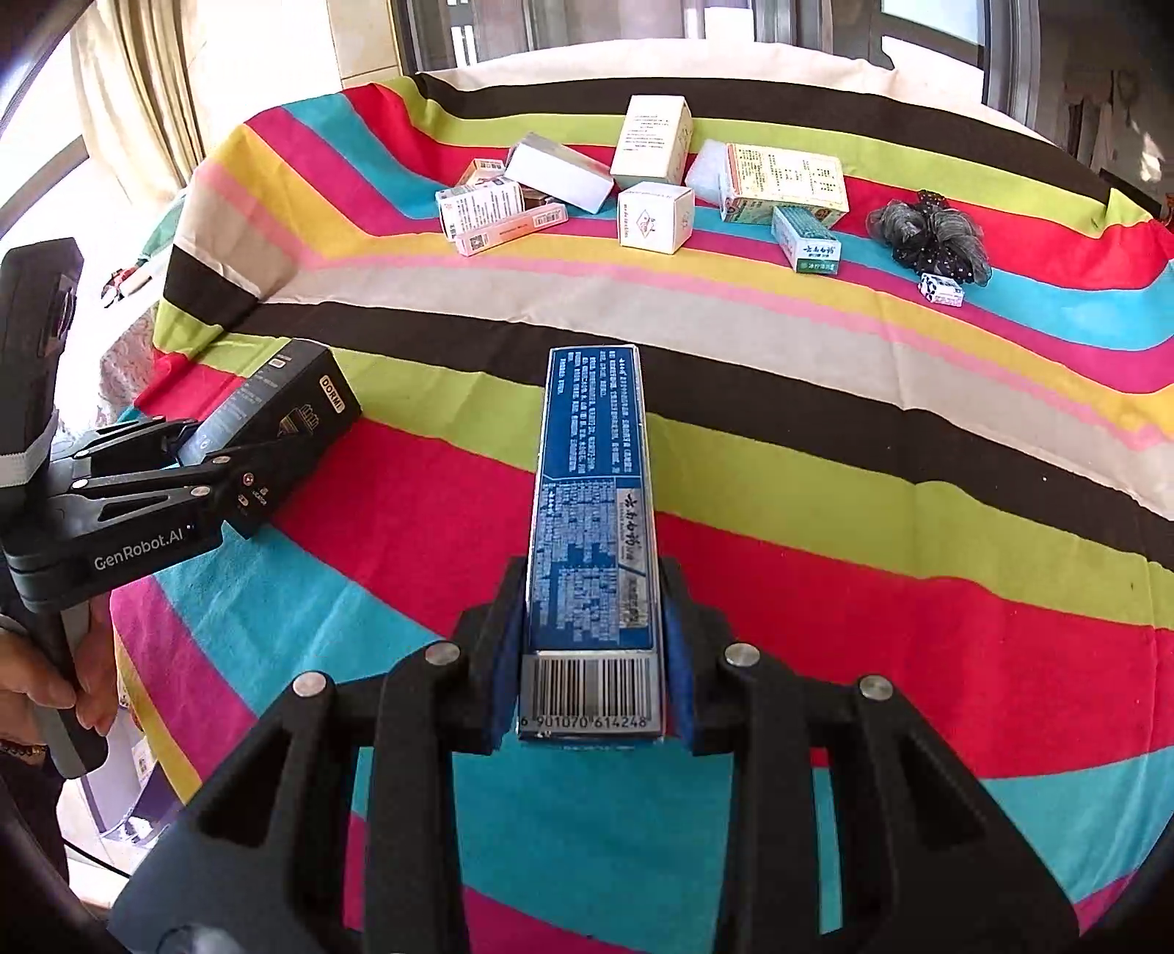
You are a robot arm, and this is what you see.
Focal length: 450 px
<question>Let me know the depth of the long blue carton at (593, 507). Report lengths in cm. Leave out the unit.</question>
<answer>11.6</answer>
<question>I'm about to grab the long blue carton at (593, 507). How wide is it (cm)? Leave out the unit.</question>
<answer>3.1</answer>
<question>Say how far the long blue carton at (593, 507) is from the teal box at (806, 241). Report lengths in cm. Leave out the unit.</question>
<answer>23.0</answer>
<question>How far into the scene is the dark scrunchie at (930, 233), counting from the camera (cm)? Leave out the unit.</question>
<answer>23.6</answer>
